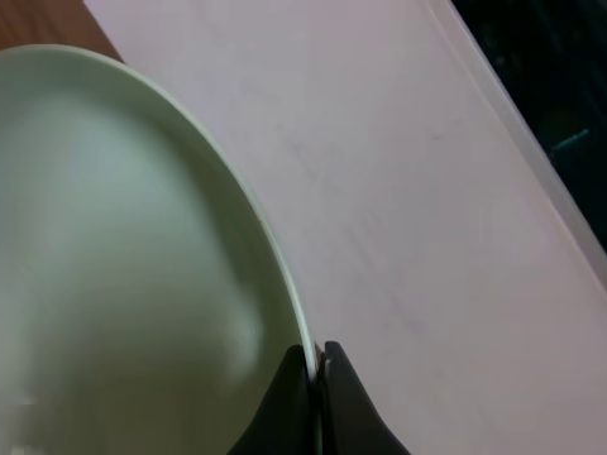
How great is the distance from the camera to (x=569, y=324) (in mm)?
471

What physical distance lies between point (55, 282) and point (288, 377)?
0.095 metres

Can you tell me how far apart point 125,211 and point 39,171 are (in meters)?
0.033

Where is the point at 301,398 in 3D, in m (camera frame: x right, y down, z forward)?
(0.000, 0.029, 0.070)

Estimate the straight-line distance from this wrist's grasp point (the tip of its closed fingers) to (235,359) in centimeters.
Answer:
2.5

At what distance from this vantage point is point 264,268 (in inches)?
4.02

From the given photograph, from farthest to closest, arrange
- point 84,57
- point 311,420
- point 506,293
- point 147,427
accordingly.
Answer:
point 506,293 > point 147,427 > point 84,57 > point 311,420

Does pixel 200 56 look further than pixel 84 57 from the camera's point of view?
Yes

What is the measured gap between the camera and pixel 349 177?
1.635ft

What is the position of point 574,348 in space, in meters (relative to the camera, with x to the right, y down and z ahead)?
(0.318, 0.141, 0.476)

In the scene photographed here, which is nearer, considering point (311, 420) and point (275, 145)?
point (311, 420)

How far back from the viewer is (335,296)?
21.72 inches

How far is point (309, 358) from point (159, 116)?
71 millimetres

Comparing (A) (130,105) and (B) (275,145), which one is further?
(B) (275,145)

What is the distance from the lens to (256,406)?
110mm

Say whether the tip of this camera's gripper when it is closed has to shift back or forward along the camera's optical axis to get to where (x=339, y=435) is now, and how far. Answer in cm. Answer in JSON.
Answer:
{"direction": "back", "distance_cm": 3.6}

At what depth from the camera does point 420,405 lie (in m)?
0.558

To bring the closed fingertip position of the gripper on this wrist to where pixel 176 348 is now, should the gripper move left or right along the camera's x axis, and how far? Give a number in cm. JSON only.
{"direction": "left", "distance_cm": 3.6}

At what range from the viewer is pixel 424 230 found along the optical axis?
487mm

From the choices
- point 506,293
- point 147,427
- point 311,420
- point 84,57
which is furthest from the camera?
point 506,293

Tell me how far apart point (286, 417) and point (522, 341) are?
1.690 ft

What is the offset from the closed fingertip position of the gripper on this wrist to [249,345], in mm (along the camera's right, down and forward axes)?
(-14, -3, 14)

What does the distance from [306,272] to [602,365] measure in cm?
36.8

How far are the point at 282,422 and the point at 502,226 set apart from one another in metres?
0.461

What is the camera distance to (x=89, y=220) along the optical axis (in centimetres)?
12.2

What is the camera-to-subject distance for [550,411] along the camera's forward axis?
0.504 metres

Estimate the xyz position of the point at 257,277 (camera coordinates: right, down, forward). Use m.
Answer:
(-0.012, 0.013, 0.104)
